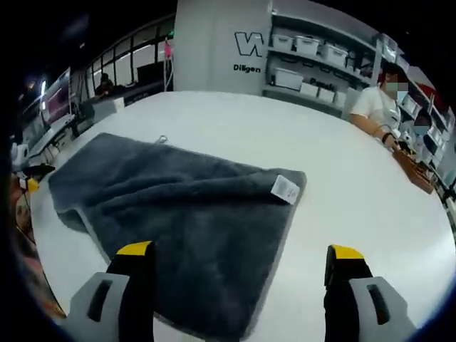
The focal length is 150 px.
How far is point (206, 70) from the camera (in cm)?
212.7
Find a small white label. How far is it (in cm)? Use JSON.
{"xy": [283, 189], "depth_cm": 22.8}
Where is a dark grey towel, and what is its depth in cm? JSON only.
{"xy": [212, 217], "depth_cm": 20.3}
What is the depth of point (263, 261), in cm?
16.0
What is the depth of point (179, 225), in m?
0.189
